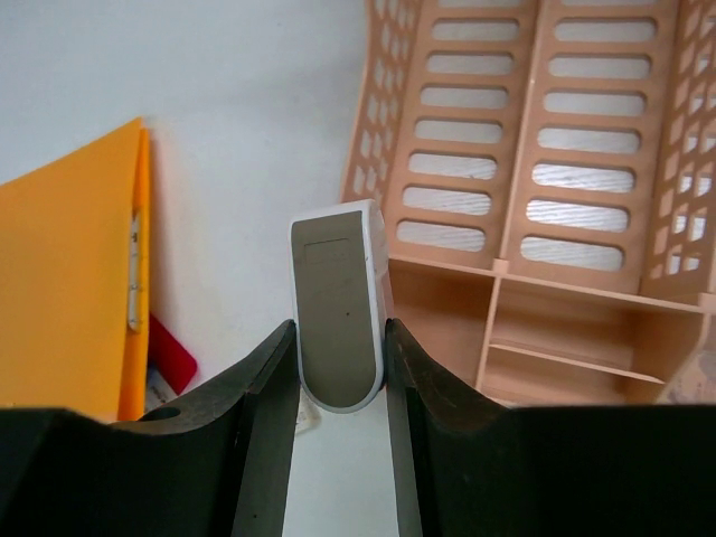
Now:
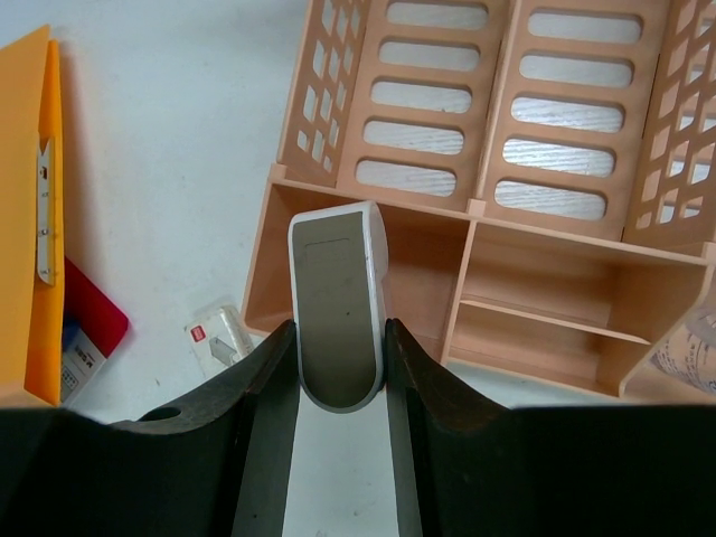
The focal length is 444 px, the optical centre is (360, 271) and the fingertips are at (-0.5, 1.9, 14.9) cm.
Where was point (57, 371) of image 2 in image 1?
[141, 405]
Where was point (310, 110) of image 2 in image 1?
[358, 183]
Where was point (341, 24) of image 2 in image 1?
[383, 112]
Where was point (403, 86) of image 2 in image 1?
[436, 157]
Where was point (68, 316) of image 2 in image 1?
[150, 359]
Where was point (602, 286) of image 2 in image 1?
[623, 332]
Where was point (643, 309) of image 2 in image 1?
[659, 352]
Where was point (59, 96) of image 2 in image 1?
[148, 173]
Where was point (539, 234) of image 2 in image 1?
[557, 288]
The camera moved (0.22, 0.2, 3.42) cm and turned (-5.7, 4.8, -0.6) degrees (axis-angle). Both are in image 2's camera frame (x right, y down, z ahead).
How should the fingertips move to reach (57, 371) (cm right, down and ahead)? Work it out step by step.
In image 1: (141, 405)
Lens distortion: small
With the camera's turn undone = (141, 405) rotated by (5.7, -4.8, 0.6) degrees = (98, 361)
Shift in x = 98 − 57 = 41 px
Pixels from centre = 98 − 360 = -262 px
Depth = (focal length × move right − pixels from centre × move ahead) ÷ shift = (444 × 0.22 − (-262) × 3.42) ÷ 41 = (97.68 − (-896.04)) ÷ 41 = 993.72 ÷ 41 = 24.2 cm
Right of the camera ≈ -16.8 cm
Down from the camera ≈ 5.5 cm
From the fingertips = (right, down, depth) − fingertips = (-16.8, 5.5, 24.2) − (-0.5, 1.9, 14.9) = (-16.3, 3.6, 9.3) cm
If I closed now, would that point be between the fingertips? no
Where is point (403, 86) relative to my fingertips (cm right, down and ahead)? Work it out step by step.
In image 1: (436, 157)
Lens distortion: small
With the camera's turn undone = (436, 157) rotated by (5.7, -4.8, 0.6) degrees = (401, 111)
Shift in y = 111 − 86 = 25 px
Pixels from centre = 111 − 271 = -160 px
Depth = (focal length × move down − pixels from centre × move ahead) ÷ shift = (444 × 0.2 − (-160) × 3.42) ÷ 25 = (88.8 − (-547.2)) ÷ 25 = 636 ÷ 25 = 25.4 cm
Right of the camera = (x − centre x) × depth ÷ focal length = (403 − 360) × 25.4 ÷ 444 = 2.5 cm
Down from the camera = (y − centre y) × depth ÷ focal length = (86 − 271) × 25.4 ÷ 444 = -10.6 cm
From the fingertips = (right, down, depth) − fingertips = (2.5, -10.6, 25.4) − (-0.5, 1.9, 14.9) = (3.0, -12.5, 10.5) cm
If I closed now, would that point be between the fingertips? no
